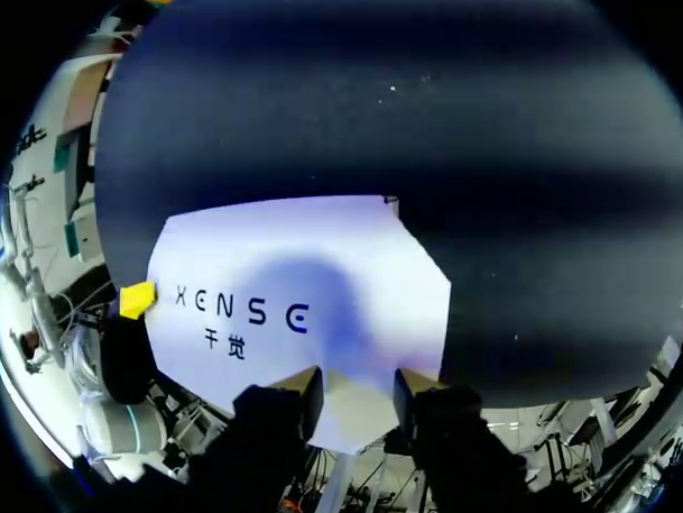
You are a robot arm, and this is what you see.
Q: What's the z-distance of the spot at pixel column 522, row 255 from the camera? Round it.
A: Its depth is about 13 cm.
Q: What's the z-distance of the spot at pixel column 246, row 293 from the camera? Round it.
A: Its depth is about 13 cm.
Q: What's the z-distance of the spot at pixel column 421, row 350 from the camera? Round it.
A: Its depth is about 11 cm.
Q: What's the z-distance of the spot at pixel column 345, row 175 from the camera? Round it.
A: Its depth is about 15 cm.
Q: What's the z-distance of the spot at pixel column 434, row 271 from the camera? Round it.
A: Its depth is about 11 cm.
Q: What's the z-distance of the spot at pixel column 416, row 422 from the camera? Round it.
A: Its depth is about 7 cm.
